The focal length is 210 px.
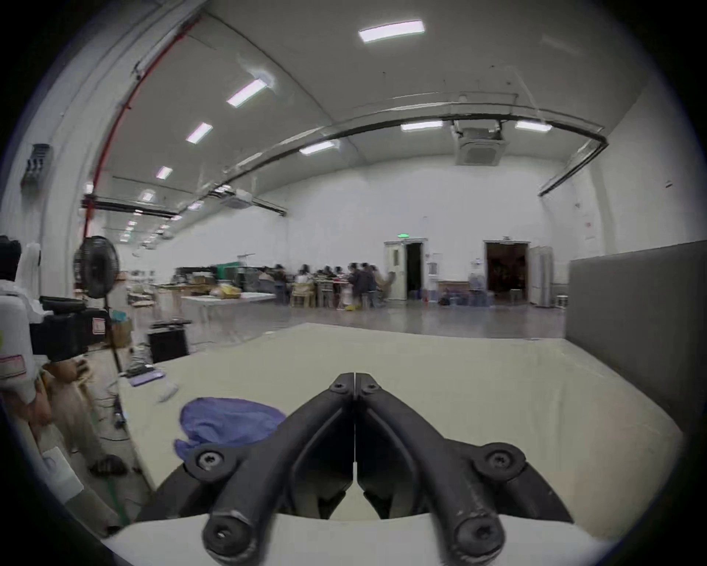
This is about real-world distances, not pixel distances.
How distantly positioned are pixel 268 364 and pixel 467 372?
34.65 inches

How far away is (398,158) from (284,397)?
8380mm

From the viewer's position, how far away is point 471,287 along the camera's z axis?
590.9 centimetres

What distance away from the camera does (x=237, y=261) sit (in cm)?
1057.2

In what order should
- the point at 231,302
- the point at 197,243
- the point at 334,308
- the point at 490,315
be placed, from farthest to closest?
the point at 197,243 > the point at 334,308 > the point at 490,315 > the point at 231,302

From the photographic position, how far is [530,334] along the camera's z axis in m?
2.655

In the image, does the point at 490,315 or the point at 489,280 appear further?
the point at 489,280

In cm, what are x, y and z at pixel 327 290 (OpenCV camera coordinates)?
(-72.5, 19.7, 579.5)

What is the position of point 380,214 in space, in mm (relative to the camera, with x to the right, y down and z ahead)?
(1007, -2515, 7388)

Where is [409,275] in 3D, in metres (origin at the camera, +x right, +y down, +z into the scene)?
(2.003, -0.287, 7.291)

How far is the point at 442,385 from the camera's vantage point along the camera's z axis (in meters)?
0.680

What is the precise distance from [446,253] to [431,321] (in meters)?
3.461

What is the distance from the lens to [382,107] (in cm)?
414.7

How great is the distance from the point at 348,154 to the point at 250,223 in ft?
22.437

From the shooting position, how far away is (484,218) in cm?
598.4

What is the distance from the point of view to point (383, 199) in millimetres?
7324

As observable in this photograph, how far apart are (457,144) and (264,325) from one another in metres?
5.049

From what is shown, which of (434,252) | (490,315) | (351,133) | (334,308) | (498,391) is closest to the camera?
(498,391)

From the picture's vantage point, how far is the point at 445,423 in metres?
0.463

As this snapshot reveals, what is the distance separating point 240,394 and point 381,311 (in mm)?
4818

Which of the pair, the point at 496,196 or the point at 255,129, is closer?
the point at 255,129

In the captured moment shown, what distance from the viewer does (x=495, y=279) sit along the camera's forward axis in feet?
20.746

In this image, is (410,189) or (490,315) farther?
(410,189)
